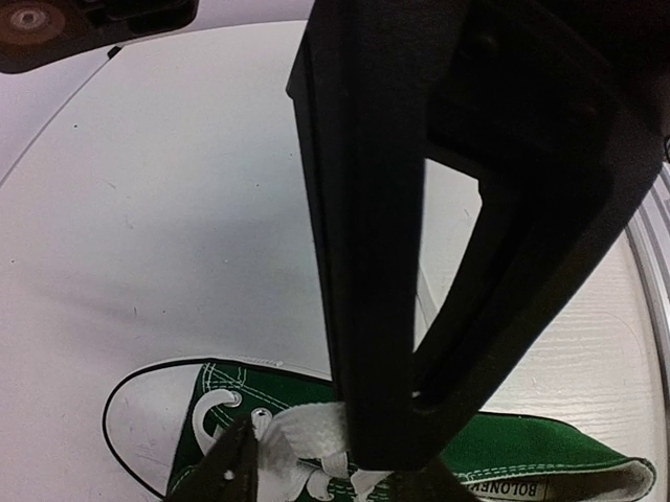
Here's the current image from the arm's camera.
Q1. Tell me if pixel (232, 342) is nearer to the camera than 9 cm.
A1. no

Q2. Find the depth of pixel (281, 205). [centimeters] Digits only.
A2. 26.5

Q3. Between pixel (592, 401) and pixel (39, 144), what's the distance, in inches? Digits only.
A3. 25.8

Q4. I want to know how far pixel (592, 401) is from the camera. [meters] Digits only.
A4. 0.160

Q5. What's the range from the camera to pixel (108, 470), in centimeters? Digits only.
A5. 16.1

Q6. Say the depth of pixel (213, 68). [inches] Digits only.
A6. 16.3

